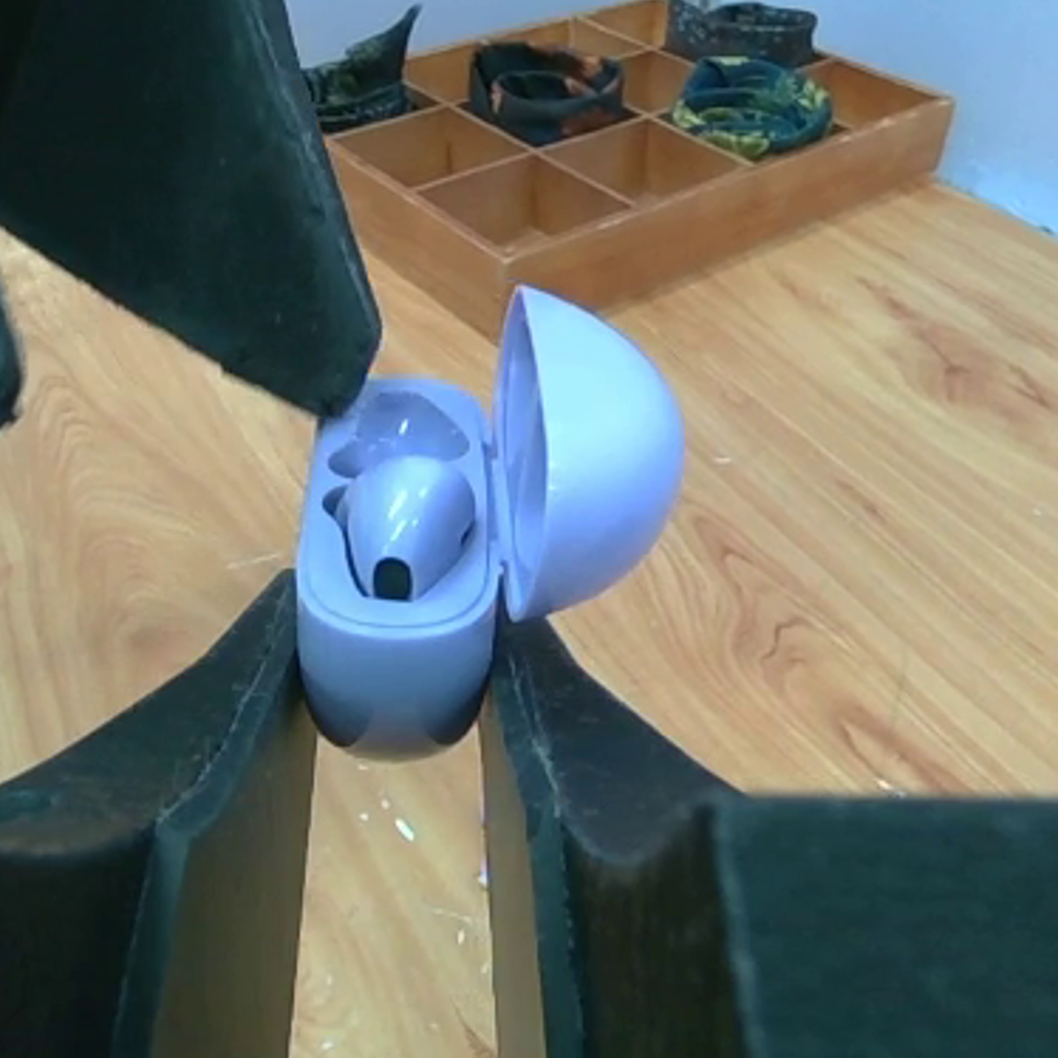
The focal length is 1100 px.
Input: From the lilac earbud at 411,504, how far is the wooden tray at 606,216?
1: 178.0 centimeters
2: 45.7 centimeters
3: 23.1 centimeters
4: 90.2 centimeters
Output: 2
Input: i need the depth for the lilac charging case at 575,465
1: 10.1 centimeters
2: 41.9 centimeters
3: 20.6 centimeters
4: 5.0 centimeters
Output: 1
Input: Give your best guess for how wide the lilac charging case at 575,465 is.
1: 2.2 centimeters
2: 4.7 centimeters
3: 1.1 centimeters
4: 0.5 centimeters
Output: 2
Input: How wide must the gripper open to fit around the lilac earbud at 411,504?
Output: 1.4 centimeters
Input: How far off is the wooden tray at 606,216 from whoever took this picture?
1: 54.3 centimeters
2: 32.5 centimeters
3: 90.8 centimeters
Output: 1
